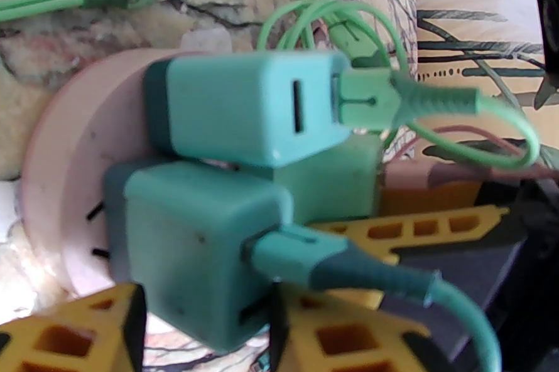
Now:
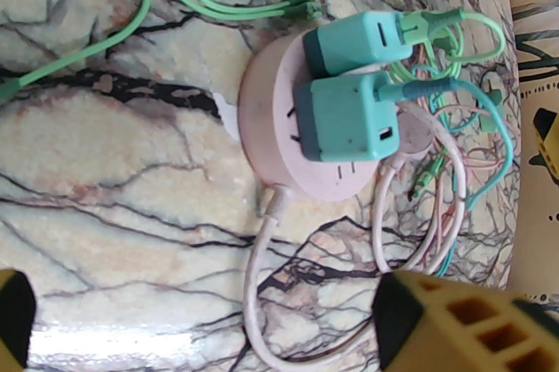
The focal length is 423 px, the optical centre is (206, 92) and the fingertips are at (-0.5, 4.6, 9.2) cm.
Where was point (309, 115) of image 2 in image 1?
[122, 233]
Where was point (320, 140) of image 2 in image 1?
[133, 277]
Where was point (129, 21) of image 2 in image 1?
out of view
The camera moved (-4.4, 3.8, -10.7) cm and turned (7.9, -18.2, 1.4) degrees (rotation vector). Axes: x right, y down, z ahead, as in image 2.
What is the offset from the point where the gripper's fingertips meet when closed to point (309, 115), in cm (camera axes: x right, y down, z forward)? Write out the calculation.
In image 1: (122, 233)
Lens distortion: small
With the camera's turn undone = (122, 233) rotated by (-7.9, 18.2, -1.4) degrees = (261, 300)
Parallax in y = 300 - 115 = 185 px
Pixels from centre = 300 - 92 = 208 px
Depth = (focal length × move down - pixels from centre × move ahead) / parallax = (423 × 3.8 - 208 × (-10.7)) / 185 = (1607.4 - (-2225.6)) / 185 = 3833 / 185 = 20.7 cm
Right of the camera = (x - centre x) × depth / focal length = (309 - 206) × 20.7 / 423 = 5.0 cm
Down from the camera = (y - centre y) × depth / focal length = (115 - 92) × 20.7 / 423 = 1.1 cm
Offset = (right, down, depth) - fingertips = (5.0, 1.1, 20.7) - (-0.5, 4.6, 9.2) = (5.5, -3.5, 11.5) cm
Would the fingertips close on that exact spot? no
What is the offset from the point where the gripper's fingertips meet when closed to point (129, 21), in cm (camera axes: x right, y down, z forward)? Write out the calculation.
In image 1: out of view, so can't triangulate
Depth by eye ≈ 20.0 cm
Right of the camera ≈ -3.7 cm
Down from the camera ≈ -3.5 cm
Offset = (right, down, depth) - fingertips = (-3.7, -3.5, 20.0) - (-0.5, 4.6, 9.2) = (-3.2, -8.1, 10.8) cm
Would the fingertips close on that exact spot? no
